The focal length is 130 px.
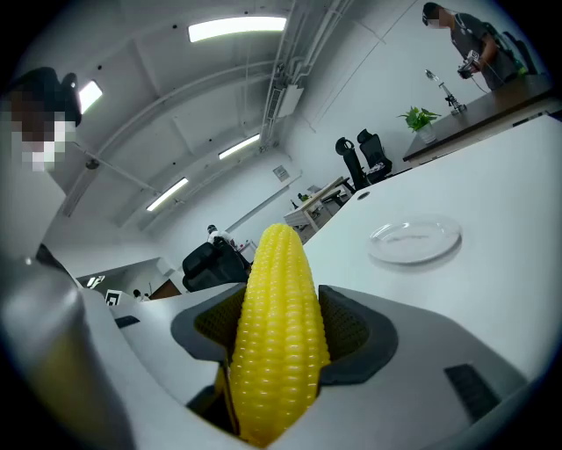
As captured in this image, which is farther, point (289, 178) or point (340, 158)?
point (289, 178)

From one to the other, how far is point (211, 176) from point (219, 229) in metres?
1.791

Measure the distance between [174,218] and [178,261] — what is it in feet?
4.848

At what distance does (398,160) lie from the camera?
79.12 inches

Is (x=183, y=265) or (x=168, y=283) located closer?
(x=183, y=265)

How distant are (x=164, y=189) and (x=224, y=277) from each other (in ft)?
11.900

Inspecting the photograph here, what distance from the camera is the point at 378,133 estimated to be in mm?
1998

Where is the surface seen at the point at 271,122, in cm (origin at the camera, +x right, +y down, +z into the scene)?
(-27.5, -289.3, 348.3)

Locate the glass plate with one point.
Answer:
(415, 239)

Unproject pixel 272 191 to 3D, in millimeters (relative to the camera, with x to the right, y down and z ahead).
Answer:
(-304, -1009, 4804)

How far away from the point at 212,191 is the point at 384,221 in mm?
4863

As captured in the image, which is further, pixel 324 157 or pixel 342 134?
pixel 324 157

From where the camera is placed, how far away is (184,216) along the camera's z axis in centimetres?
394.4

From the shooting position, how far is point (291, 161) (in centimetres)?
512.9

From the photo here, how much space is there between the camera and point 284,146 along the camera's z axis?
15.920 ft

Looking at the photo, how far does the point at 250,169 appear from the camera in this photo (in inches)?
184.34

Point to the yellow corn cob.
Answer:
[278, 326]

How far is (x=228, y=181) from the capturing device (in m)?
4.438

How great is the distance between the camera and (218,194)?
430.8cm
